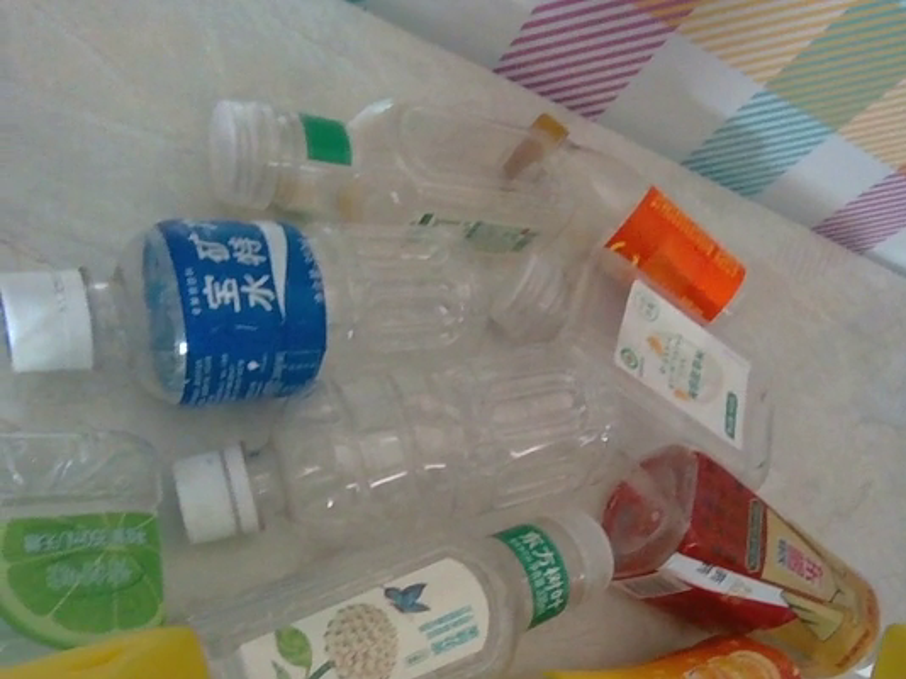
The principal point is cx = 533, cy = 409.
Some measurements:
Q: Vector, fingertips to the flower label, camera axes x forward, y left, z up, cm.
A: (10.4, 4.8, -3.7)
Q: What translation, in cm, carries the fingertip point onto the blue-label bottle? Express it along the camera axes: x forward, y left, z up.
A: (11.8, 9.4, 6.6)
